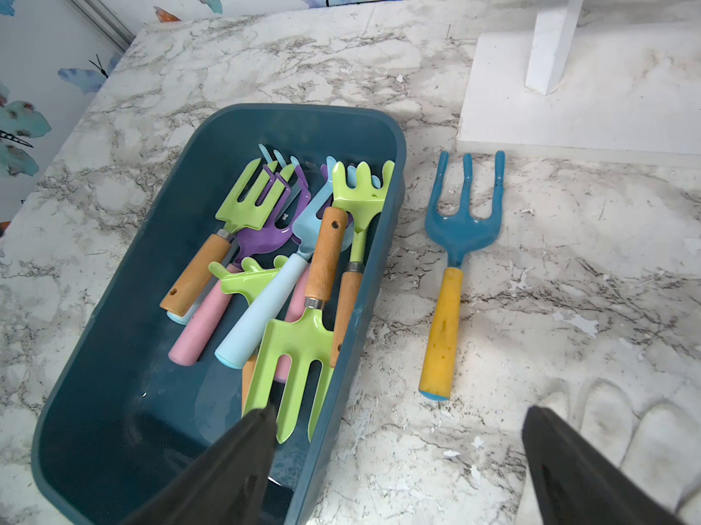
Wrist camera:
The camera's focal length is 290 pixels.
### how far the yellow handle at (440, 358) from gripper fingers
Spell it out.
One hundred forty-one millimetres

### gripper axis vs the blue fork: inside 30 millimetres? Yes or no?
No

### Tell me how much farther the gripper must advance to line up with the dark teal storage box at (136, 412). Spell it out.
One hundred thirty-three millimetres

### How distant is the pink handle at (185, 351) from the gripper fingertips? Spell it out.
Two hundred sixty-nine millimetres

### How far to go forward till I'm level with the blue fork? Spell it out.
One hundred ninety millimetres

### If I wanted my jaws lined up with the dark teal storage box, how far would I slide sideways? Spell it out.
Left two hundred fifty-four millimetres

